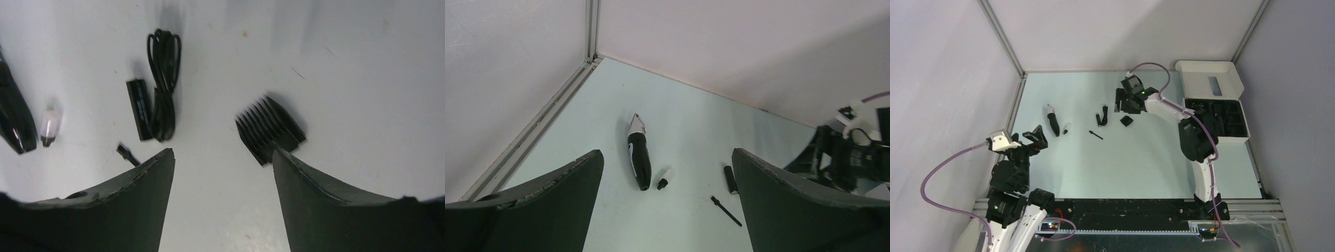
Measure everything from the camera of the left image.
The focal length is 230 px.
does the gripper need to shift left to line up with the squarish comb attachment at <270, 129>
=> no
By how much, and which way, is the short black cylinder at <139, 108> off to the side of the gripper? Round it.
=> left: 9 cm
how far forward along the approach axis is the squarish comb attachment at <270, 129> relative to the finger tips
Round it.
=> ~5 cm
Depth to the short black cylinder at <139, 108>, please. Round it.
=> ~23 cm
